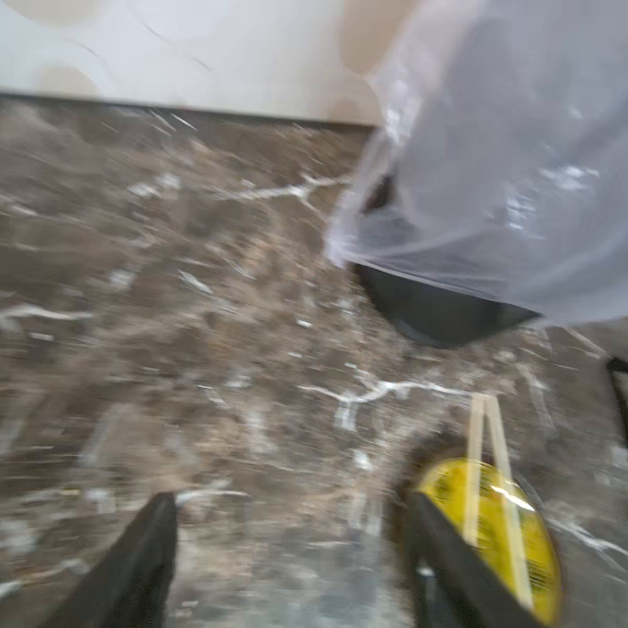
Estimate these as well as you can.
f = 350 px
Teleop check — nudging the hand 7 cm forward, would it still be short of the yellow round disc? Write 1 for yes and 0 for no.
1
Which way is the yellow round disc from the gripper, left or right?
Hmm, right.
